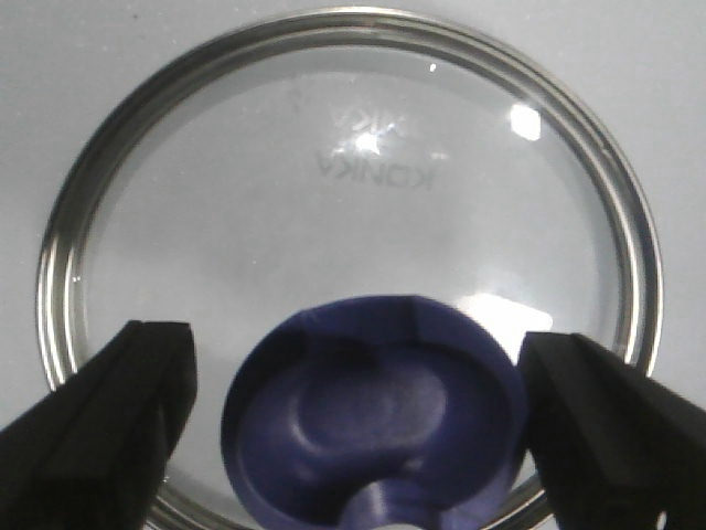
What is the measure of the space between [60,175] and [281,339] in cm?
9.1

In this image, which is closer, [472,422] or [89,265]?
[472,422]

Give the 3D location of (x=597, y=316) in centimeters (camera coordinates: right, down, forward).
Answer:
(7.5, 2.3, 16.8)

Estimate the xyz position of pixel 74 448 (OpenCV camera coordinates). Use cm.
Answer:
(-3.7, 2.7, 7.1)

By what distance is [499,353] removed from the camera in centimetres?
10.2

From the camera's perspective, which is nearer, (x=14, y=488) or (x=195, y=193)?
(x=14, y=488)

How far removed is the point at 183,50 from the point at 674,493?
0.141m

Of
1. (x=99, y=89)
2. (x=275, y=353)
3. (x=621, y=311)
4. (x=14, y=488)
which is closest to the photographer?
(x=14, y=488)

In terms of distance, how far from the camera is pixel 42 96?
0.146 m

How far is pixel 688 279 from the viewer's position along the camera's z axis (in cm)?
16.6

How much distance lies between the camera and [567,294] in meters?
0.166

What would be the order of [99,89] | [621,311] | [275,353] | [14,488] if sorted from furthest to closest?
[621,311]
[99,89]
[275,353]
[14,488]

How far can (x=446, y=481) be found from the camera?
105 mm

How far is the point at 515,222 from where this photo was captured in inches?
6.31

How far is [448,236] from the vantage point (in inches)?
6.32

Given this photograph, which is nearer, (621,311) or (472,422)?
(472,422)

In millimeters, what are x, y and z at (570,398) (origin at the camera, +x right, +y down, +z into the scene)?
(34, 25, 86)

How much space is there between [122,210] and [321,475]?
93 mm

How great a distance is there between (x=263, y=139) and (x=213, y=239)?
0.105ft

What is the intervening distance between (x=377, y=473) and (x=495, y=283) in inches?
3.06

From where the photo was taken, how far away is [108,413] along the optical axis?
0.078 meters

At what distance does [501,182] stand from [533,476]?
9.7cm

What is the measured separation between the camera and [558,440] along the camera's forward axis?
0.282ft
